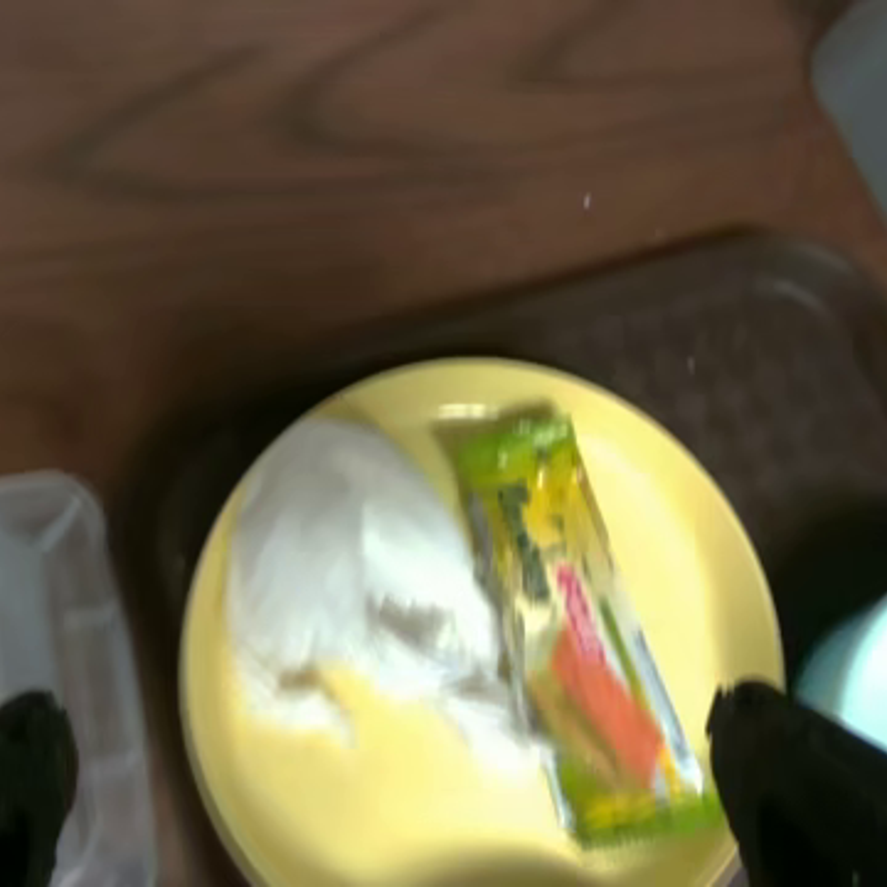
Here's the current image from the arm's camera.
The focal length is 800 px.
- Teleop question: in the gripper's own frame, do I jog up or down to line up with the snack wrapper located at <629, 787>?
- Down.
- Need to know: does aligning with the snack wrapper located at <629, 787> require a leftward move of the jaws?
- No.
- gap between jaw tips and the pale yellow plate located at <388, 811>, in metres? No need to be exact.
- Around 0.17 metres.
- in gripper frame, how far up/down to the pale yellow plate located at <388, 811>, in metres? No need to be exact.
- 0.13 metres down.
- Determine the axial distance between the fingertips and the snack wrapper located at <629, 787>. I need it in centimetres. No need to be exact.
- Around 10 centimetres.
